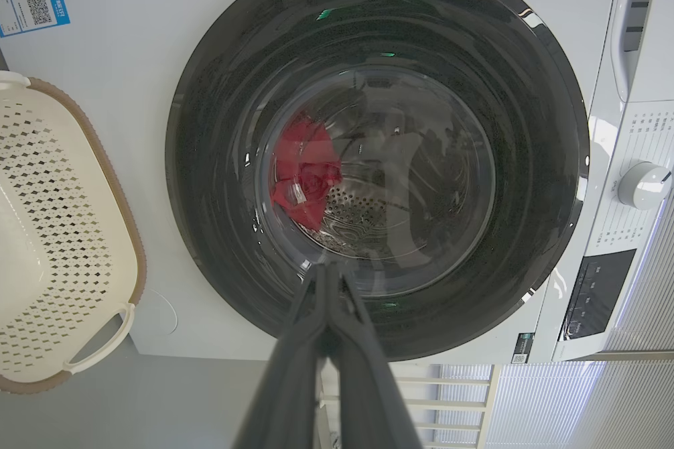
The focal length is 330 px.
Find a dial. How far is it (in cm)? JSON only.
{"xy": [642, 184], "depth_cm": 34.6}
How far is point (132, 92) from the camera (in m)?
0.360
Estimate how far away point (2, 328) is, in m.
0.353
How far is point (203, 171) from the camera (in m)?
0.359
